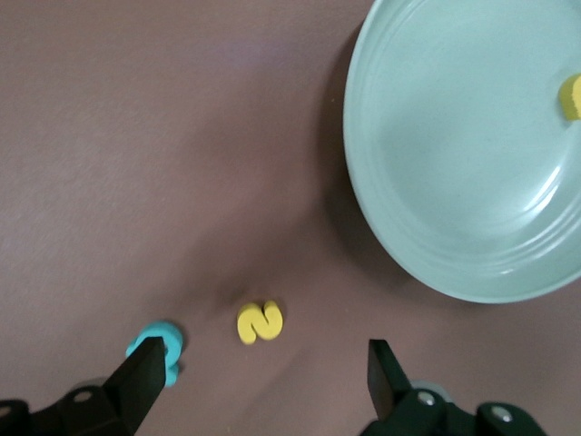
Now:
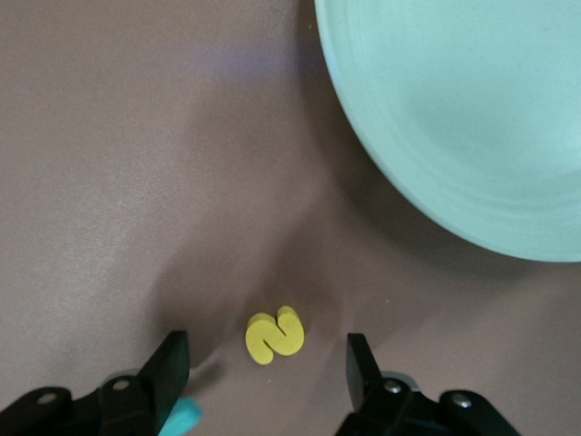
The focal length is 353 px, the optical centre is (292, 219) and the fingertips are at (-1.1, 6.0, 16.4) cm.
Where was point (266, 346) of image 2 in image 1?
[252, 329]
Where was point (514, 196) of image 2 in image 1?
[448, 249]
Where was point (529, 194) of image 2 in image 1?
[459, 250]
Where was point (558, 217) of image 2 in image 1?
[475, 269]
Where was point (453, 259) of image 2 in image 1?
[399, 287]
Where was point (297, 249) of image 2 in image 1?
[284, 255]
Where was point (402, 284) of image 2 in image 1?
[359, 299]
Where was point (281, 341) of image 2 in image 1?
[264, 327]
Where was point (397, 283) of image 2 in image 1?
[356, 297]
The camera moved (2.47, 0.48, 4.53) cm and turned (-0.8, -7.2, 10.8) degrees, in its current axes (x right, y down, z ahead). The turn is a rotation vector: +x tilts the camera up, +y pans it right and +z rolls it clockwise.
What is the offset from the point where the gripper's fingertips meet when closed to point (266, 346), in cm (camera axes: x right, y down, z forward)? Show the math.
Same point in image 1: (252, 329)
Lens distortion: small
Without the rotation = (252, 329) rotated by (0.8, 7.2, -10.8) degrees = (317, 325)
Parallax in x = 317 - 266 = 51 px
Pixels from centre = 317 - 292 = 25 px
Depth = (focal length * move right - pixels from centre * move ahead) / parallax = (353 * 2.47 - 25 * 4.53) / 51 = (871.91 - 113.25) / 51 = 758.66 / 51 = 14.9 cm
Right of the camera = (x - centre x) * depth / focal length = (266 - 292) * 14.9 / 353 = -1.1 cm
Down from the camera = (y - centre y) * depth / focal length = (346 - 219) * 14.9 / 353 = 5.4 cm
Offset = (right, down, depth) - fingertips = (-1.1, 5.4, 14.9) - (-1.1, 6.0, 16.4) = (0.0, -0.6, -1.5) cm
Between the fingers? yes
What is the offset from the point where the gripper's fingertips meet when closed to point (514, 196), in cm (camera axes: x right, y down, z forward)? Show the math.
Same point in image 1: (448, 249)
Lens distortion: small
Without the rotation = (448, 249) rotated by (0.8, 7.2, -10.8) degrees = (507, 210)
Parallax in y = 210 - 196 = 14 px
Pixels from centre = 210 - 219 = -9 px
Depth = (focal length * move down - pixels from centre * move ahead) / parallax = (353 * 0.48 - (-9) * 4.53) / 14 = (169.44 - (-40.77)) / 14 = 210.21 / 14 = 15.0 cm
Right of the camera = (x - centre x) * depth / focal length = (514 - 292) * 15.0 / 353 = 9.4 cm
Down from the camera = (y - centre y) * depth / focal length = (196 - 219) * 15.0 / 353 = -1.0 cm
Offset = (right, down, depth) - fingertips = (9.4, -1.0, 15.0) - (-1.1, 6.0, 16.4) = (10.5, -7.0, -1.4) cm
Between the fingers? no
